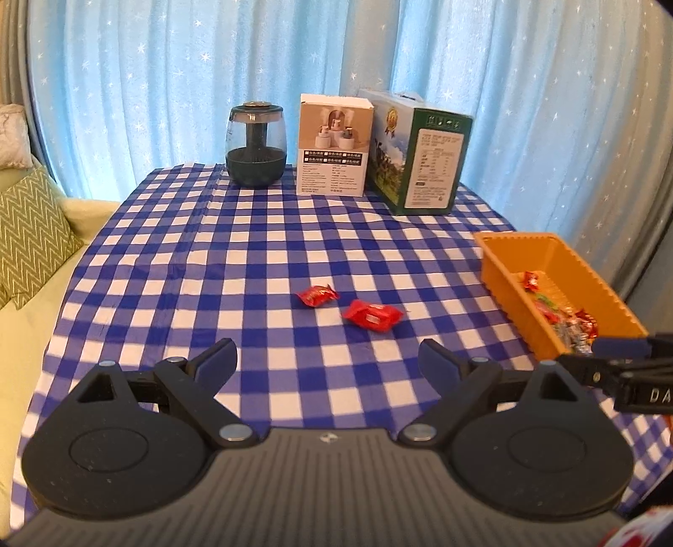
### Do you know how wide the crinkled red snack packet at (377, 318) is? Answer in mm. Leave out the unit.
28

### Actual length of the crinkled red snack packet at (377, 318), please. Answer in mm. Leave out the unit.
59

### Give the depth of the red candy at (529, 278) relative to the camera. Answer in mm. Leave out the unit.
426

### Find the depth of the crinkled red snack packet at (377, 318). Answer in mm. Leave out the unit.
334

